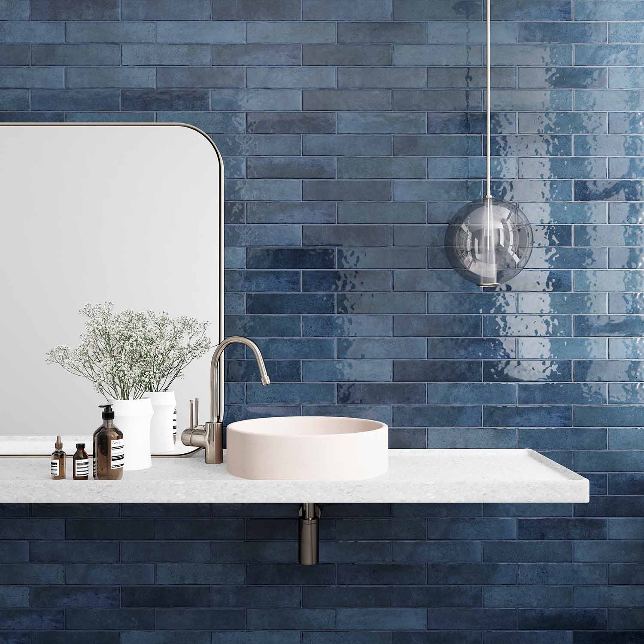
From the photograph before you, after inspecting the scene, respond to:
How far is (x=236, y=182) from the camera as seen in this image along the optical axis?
2.01 meters

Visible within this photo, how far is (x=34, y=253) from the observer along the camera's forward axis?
1984 millimetres

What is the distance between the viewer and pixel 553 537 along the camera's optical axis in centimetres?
199

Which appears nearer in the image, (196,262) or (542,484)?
(542,484)

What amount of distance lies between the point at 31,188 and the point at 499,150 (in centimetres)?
154

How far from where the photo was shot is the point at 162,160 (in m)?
1.99

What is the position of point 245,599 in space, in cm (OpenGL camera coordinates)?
(-25, -91, -199)

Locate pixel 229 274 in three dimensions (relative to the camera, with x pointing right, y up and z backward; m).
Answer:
(-0.31, 0.16, -2.01)

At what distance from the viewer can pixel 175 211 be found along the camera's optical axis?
199cm

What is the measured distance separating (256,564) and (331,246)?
1070 mm

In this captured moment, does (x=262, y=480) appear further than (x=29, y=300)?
No

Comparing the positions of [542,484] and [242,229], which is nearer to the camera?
[542,484]

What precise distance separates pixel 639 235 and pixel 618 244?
77 millimetres

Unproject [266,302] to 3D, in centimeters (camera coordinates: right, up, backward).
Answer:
(-18, 6, -201)

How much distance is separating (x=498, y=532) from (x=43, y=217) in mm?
1810

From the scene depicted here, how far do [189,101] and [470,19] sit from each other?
966mm

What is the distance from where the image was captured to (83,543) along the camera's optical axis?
6.50 ft

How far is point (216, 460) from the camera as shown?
1795 millimetres

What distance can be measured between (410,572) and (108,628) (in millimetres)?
1001

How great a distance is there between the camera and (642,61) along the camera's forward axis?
6.59 ft

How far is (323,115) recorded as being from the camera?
2012mm
